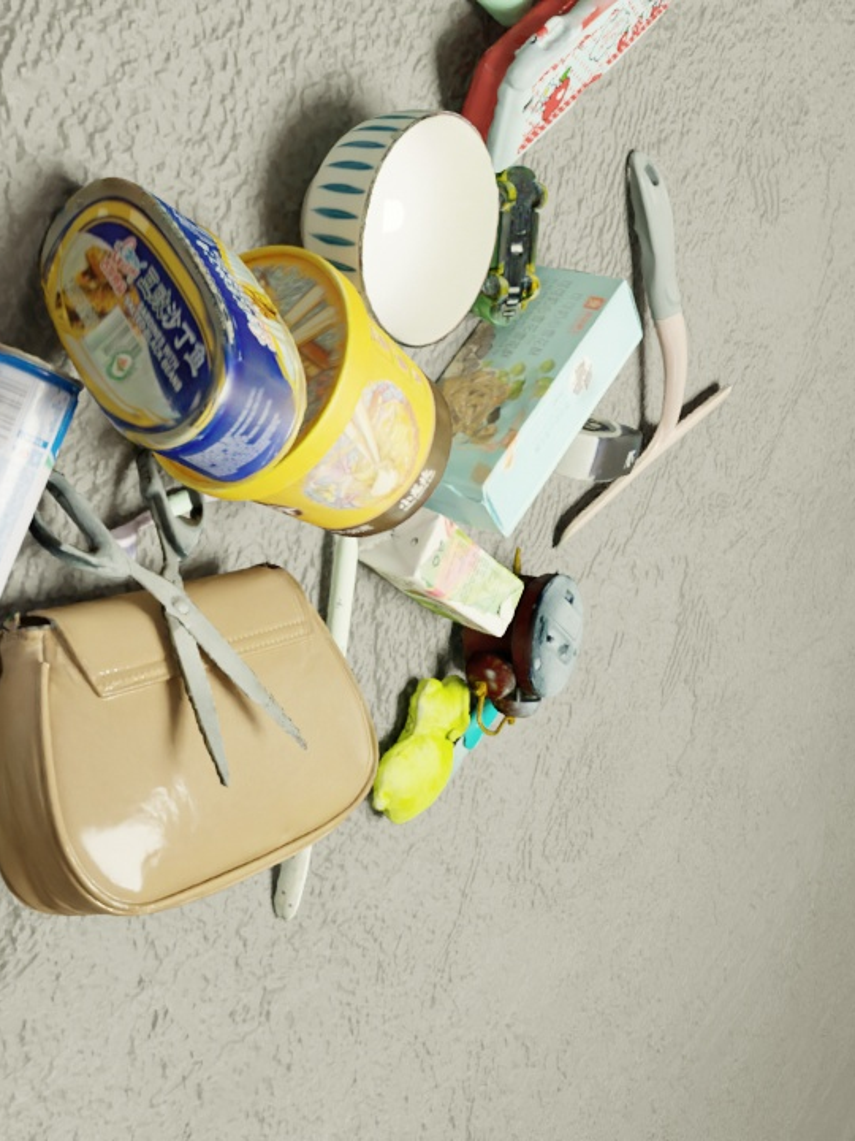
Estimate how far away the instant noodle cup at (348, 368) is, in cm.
69.2
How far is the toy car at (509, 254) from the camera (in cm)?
85.0
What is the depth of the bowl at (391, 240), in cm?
74.0
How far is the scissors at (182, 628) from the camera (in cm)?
65.6
